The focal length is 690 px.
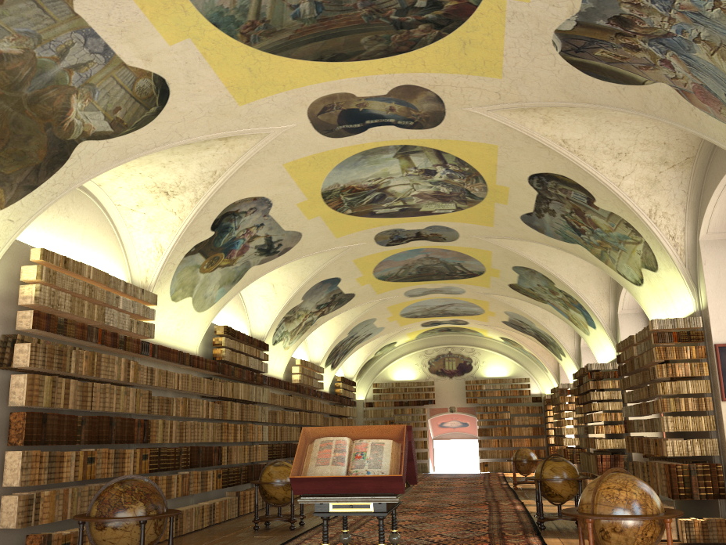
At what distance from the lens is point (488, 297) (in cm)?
2746

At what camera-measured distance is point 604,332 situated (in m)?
20.8

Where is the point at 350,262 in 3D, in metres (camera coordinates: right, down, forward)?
(-0.40, -0.30, 21.48)

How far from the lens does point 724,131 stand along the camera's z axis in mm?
8941

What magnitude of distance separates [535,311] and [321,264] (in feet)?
35.1

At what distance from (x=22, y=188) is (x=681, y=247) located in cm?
1125

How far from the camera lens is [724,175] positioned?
11.4 meters

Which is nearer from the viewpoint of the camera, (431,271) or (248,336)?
(248,336)

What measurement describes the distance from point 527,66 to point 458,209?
7372mm

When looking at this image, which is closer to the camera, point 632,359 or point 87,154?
point 87,154

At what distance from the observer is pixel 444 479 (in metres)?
30.1

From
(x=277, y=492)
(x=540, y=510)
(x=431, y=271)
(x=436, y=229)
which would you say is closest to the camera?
(x=540, y=510)

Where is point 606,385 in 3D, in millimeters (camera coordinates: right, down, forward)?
(6999, 3249, 19900)

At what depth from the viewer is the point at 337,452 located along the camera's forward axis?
7.80 metres

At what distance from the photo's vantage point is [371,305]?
92.0 ft

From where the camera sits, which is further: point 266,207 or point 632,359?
point 266,207

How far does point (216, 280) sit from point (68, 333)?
234 inches

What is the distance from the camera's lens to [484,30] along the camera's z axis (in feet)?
31.6

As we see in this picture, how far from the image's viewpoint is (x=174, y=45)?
9509 millimetres

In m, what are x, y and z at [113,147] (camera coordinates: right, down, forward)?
(-3.89, -1.94, 10.83)

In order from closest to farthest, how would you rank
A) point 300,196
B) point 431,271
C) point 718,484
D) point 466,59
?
1. point 466,59
2. point 718,484
3. point 300,196
4. point 431,271

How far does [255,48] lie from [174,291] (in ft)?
23.1

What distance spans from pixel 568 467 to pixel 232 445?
348 inches
